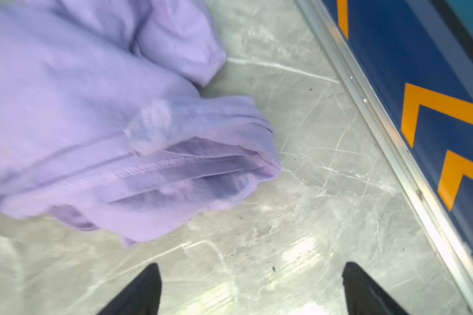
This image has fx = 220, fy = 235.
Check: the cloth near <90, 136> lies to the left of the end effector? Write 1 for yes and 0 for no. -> 1
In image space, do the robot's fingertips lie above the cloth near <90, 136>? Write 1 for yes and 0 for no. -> 0.
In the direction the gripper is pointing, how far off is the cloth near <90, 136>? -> 3.2 in along the approach axis.
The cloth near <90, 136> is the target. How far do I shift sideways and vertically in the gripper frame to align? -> Go 4.5 in to the left and 1.1 in up.
